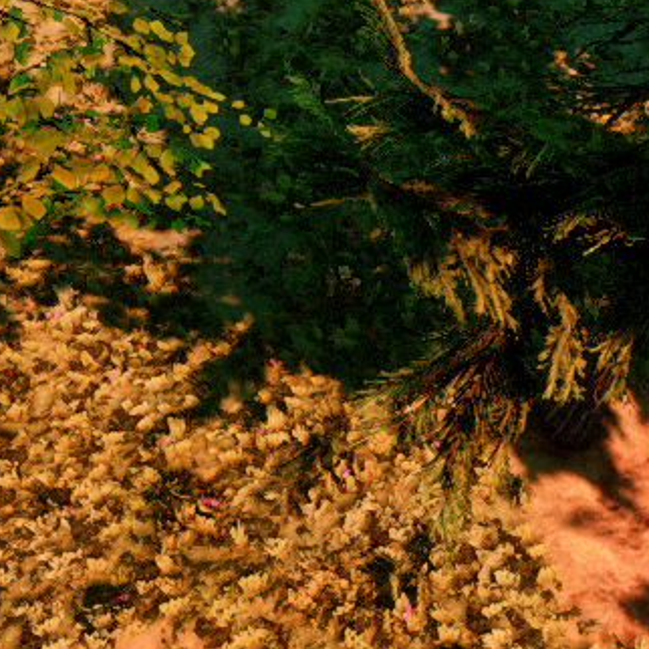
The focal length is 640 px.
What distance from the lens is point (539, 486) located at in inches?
276

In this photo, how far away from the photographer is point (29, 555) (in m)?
7.21

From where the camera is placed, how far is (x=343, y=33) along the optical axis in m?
12.8

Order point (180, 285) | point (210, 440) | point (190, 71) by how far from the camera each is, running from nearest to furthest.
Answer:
point (210, 440), point (180, 285), point (190, 71)

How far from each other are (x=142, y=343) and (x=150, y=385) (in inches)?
32.1

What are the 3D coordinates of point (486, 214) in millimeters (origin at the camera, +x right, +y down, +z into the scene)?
(984, -649, 3804)

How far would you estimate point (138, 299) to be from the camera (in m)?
9.63

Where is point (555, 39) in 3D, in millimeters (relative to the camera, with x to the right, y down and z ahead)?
(4504, -5483, 12307)

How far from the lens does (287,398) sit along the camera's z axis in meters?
8.27

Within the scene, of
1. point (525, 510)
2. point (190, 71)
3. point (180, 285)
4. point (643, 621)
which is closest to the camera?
point (643, 621)

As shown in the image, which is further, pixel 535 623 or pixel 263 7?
pixel 263 7

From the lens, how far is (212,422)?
8.25 metres

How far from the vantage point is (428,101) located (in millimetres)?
3516

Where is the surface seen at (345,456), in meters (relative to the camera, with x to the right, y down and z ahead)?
(0.28, 1.56, 7.48)

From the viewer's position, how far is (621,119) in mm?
10941

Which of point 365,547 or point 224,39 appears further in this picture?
point 224,39

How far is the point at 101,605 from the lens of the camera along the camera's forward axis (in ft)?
20.9

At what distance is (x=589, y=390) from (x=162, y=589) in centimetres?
495

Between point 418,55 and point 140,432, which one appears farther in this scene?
point 418,55

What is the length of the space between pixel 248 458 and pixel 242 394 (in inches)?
40.9

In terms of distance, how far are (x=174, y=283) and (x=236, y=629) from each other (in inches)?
206

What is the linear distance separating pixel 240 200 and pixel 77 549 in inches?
223

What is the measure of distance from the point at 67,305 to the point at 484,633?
6911mm
